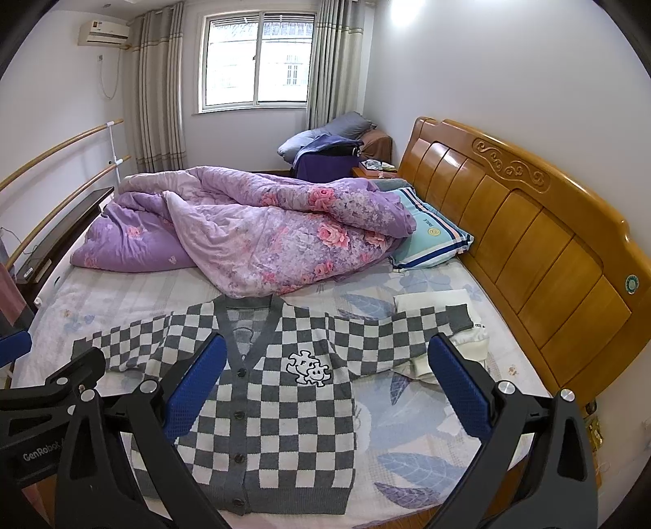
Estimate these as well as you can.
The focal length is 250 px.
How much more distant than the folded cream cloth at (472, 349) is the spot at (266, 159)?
2387 mm
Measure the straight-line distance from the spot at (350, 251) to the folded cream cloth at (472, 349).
527 mm
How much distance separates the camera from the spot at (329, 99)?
2513 mm
